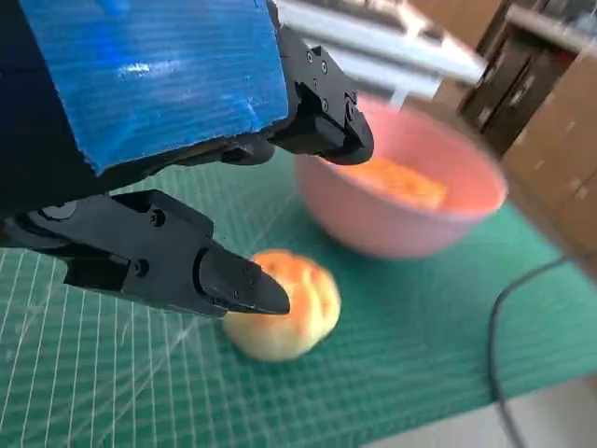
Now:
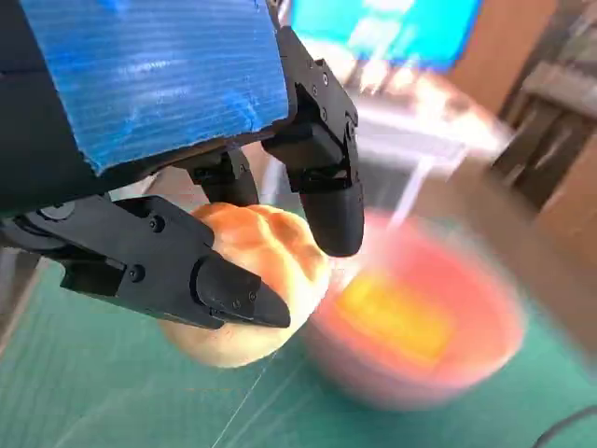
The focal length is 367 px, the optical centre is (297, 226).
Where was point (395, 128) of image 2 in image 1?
[377, 47]
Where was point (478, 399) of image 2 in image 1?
[463, 261]
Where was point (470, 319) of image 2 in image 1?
[461, 186]
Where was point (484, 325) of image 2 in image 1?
[474, 188]
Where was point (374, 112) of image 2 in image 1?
[357, 28]
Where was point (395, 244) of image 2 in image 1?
[390, 123]
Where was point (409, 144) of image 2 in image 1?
[391, 65]
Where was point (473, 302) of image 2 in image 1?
[464, 172]
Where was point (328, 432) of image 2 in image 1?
hidden
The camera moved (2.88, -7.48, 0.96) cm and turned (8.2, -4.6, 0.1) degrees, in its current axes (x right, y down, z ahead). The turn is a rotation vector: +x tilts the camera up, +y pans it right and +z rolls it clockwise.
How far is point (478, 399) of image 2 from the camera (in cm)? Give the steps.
In image 1: (463, 261)
Lens distortion: small
Without the rotation = (463, 261) rotated by (-8.2, 4.6, -0.1) degrees = (505, 317)
Parallax in y = 317 − 399 = -82 px
Pixels from centre = 317 − 226 = 91 px
Depth = (focal length × move down − pixels from centre × move ahead) ÷ parallax = (367 × (-7.48) − 91 × 0.96) ÷ (-82) = (-2745.16 − 87.36) ÷ (-82) = -2832.52 ÷ (-82) = 34.5 cm
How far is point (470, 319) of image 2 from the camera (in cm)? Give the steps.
In image 1: (461, 186)
Lens distortion: small
Without the rotation = (461, 186) rotated by (-8.2, 4.6, -0.1) degrees = (497, 238)
Parallax in y = 238 − 319 = -81 px
Pixels from centre = 238 − 226 = 12 px
Depth = (focal length × move down − pixels from centre × move ahead) ÷ parallax = (367 × (-7.48) − 12 × 0.96) ÷ (-81) = (-2745.16 − 11.52) ÷ (-81) = -2756.68 ÷ (-81) = 34.0 cm
